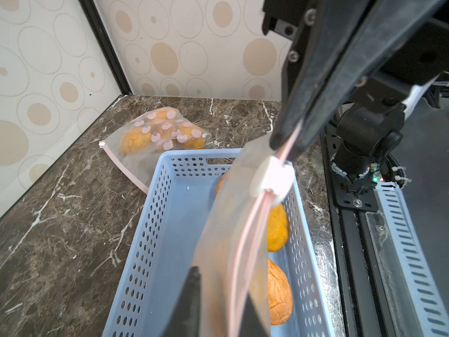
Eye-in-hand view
**Question:** if the hand moves 5.5 inches straight ahead, does it still fall short of the perforated blue plastic basket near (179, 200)
**Answer:** Yes.

**Question:** How should I move, left or right, to get my gripper in line with the perforated blue plastic basket?
**Answer:** Left.

